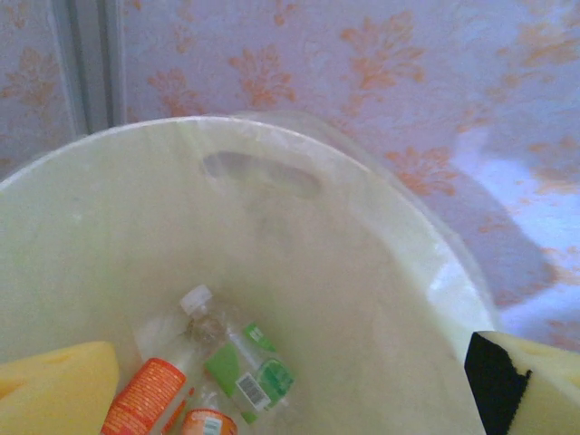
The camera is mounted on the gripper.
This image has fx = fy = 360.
Along the camera's viewing axis, the surface at <296, 83> is 27 centimeters out.
Going straight from the surface at <534, 346> to the surface at <296, 83> covers 23 centimeters.
Measured in 3D, the distance from the surface at <314, 319> to the surface at <530, 327> is 21 centimeters.
distance from the surface at <150, 266> to the surface at <534, 55> is roughly 29 centimeters
The distance between the camera and the surface at <391, 156> comes out to 27 centimeters.
